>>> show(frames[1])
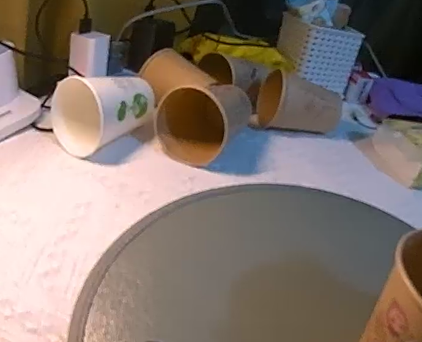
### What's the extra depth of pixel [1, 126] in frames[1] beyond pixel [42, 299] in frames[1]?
Around 13.9 cm.

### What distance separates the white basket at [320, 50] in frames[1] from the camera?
Around 50.7 cm.

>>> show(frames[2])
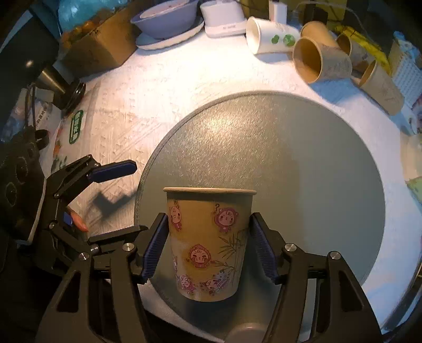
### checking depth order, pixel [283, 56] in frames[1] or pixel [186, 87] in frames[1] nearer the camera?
Pixel [186, 87] in frames[1].

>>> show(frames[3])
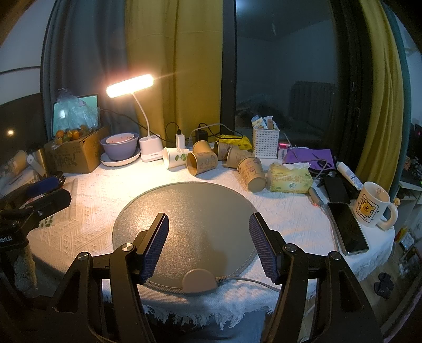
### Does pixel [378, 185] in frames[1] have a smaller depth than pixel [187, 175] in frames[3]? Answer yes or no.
Yes.

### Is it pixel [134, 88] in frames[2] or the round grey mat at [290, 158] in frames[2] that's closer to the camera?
The round grey mat at [290, 158] in frames[2].

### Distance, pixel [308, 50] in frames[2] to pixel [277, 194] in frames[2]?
Around 23.0 cm.

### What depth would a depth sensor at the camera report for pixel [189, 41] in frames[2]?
Around 27.0 cm.

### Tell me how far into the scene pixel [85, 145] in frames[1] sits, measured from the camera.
Around 32.7 cm.

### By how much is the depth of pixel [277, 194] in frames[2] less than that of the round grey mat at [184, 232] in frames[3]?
14.9 cm.

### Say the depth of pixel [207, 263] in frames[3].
Around 23.8 cm.

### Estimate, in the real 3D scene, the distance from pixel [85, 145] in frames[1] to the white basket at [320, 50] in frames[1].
Around 35.2 cm.

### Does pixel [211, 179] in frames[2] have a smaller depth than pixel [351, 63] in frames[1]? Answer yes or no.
Yes.

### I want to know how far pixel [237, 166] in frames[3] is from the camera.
Around 52.0 cm.

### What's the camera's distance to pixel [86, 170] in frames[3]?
Around 48.5 cm.

